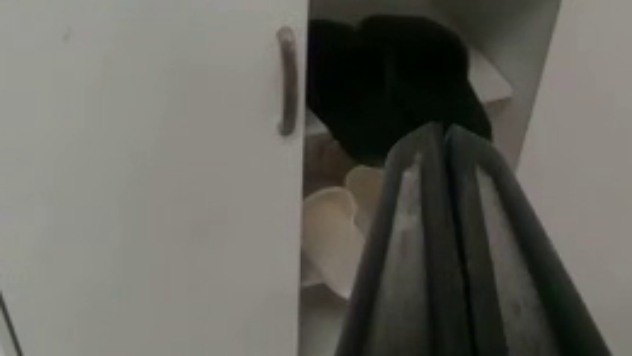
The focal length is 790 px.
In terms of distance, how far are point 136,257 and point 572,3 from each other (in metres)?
0.348

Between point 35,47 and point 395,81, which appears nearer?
point 35,47

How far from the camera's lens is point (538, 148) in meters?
0.634

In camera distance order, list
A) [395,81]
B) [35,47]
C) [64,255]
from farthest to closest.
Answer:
[395,81]
[64,255]
[35,47]

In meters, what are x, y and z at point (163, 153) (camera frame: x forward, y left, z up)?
(0.496, 0.092, 0.015)

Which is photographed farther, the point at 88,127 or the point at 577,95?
the point at 577,95

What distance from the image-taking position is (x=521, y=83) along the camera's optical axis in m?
0.644

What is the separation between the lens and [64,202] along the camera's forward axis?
491 mm

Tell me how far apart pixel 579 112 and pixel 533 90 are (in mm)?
44

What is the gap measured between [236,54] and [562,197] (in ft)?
1.059

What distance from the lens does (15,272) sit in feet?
1.674

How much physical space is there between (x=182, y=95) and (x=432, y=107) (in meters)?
0.223

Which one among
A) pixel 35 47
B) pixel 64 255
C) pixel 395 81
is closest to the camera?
pixel 35 47

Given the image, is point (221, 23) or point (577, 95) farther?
point (577, 95)

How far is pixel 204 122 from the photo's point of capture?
0.493m

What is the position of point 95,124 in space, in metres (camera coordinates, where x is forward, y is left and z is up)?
(0.466, 0.125, 0.031)

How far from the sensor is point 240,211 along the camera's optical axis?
55.3cm

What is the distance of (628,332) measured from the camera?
2.322ft

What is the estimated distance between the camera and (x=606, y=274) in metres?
0.679

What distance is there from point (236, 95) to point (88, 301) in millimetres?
182

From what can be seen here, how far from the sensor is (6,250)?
498mm

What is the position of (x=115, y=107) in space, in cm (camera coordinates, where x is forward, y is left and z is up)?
(46.4, 11.3, 4.0)

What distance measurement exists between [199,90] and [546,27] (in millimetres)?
270
